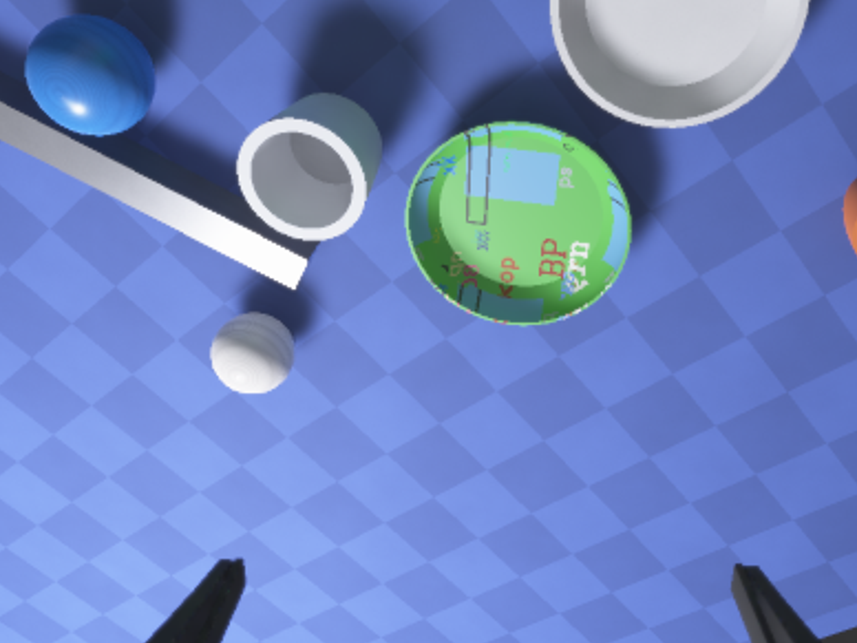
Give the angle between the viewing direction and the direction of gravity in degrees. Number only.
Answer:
36
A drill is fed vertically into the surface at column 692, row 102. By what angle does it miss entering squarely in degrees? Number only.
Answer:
53
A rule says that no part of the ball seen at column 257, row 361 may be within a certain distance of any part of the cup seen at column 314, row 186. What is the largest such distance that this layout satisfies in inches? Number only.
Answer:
2.5
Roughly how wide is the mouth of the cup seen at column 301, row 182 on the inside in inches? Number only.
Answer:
1.5
